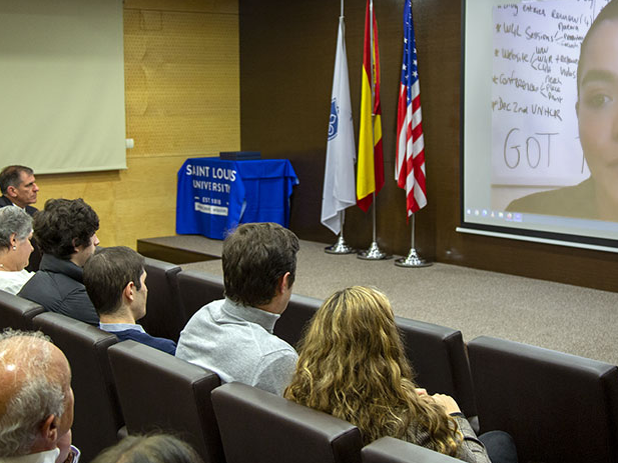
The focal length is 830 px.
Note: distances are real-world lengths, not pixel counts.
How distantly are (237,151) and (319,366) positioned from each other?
6934mm

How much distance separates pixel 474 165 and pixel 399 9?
1.56 metres

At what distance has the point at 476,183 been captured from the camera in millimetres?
6727

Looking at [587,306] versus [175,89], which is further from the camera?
[175,89]

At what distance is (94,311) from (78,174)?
16.6 ft

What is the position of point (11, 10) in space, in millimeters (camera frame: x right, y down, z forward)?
(-2690, -2001, 7518)

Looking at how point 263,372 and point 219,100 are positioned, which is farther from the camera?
point 219,100

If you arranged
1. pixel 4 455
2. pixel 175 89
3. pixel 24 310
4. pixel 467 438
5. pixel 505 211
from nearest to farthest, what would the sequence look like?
pixel 4 455, pixel 467 438, pixel 24 310, pixel 505 211, pixel 175 89

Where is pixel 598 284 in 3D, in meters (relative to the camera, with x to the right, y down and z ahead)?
(2.08, 0.38, 5.96)

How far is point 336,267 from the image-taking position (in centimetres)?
697

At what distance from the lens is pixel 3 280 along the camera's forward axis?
386 centimetres

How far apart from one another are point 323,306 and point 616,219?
426 centimetres

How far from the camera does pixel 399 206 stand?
741 centimetres

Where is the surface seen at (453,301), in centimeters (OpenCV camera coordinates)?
(100, 48, 572)

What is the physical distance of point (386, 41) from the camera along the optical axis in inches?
290

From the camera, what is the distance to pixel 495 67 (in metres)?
6.44

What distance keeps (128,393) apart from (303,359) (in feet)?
2.30

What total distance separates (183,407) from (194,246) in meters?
5.74

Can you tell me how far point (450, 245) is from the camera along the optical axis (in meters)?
7.03

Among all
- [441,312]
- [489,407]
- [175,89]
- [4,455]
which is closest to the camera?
[4,455]

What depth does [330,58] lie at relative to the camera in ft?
25.9

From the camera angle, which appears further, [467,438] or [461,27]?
[461,27]

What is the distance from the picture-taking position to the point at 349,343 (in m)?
1.96
